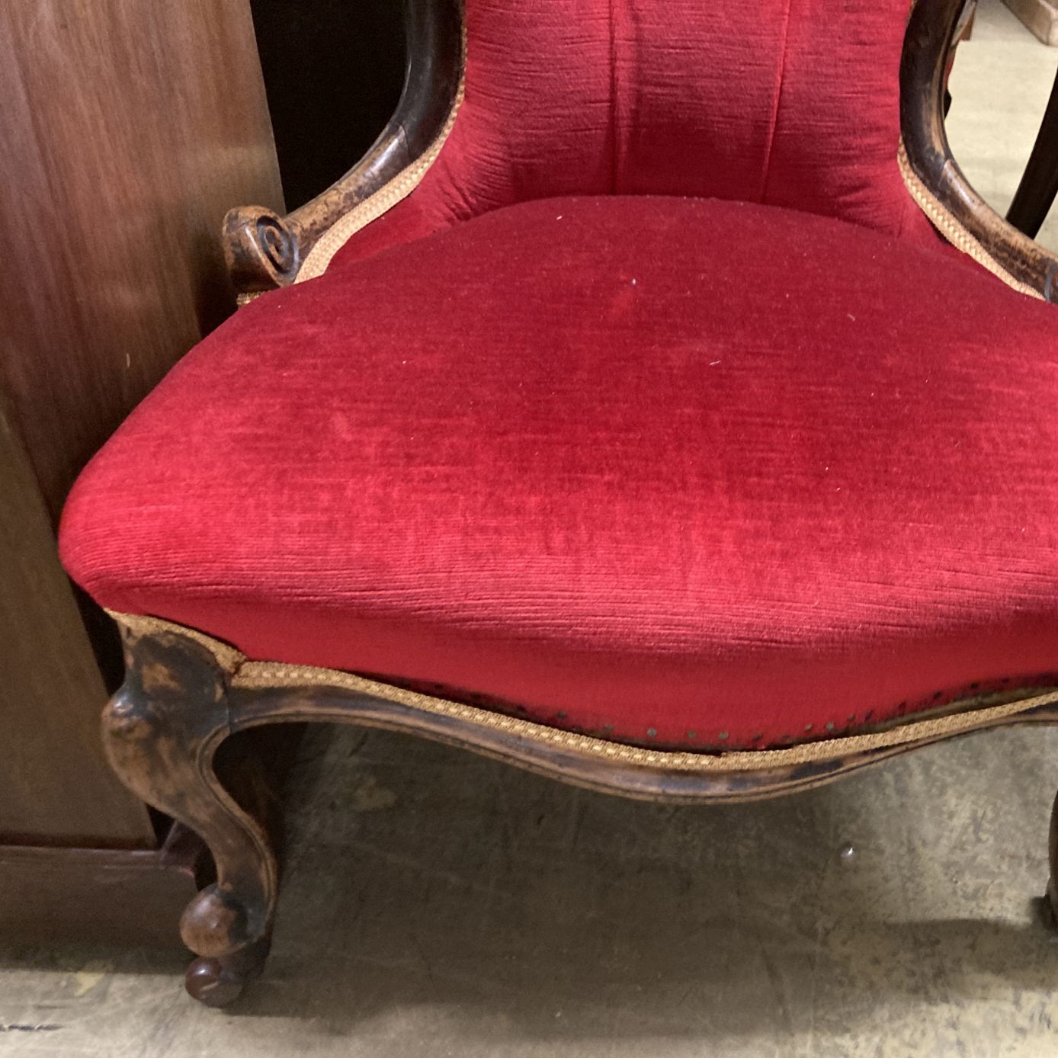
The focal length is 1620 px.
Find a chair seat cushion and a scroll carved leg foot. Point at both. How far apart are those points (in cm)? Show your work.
Chair seat cushion: pixel (674, 482), depth ~ 84.3 cm
Scroll carved leg foot: pixel (190, 791), depth ~ 93.0 cm
Difference in the image plane ~ 33.1 cm
Depth difference = 93.0 - 84.3 = 8.7 cm
Distance = sqrt(difference in the image plane**2 + depth difference**2) = sqrt(33.1**2 + 8.7**2) = 34.2 cm
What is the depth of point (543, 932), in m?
1.138
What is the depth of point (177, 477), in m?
0.828
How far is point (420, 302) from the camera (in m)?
0.949
